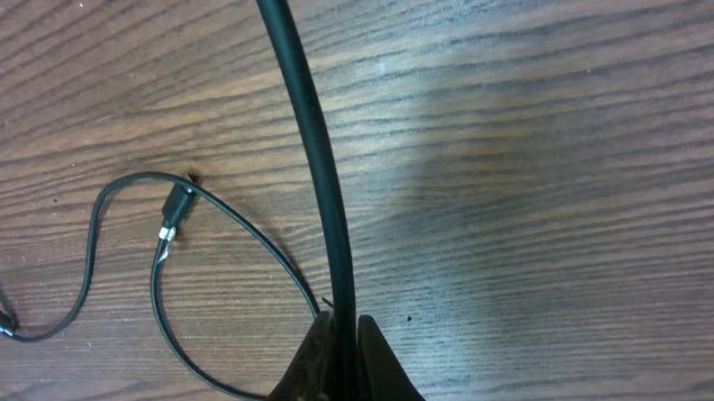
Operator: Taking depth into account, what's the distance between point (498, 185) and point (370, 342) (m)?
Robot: ~0.100 m
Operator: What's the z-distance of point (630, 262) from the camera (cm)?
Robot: Point (630, 262) sits about 14.8 cm away.
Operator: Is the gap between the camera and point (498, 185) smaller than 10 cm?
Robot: no
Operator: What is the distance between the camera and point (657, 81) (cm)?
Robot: Estimated at 12.9 cm.
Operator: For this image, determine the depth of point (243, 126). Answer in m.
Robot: It's about 0.170 m away.
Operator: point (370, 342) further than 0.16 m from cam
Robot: no
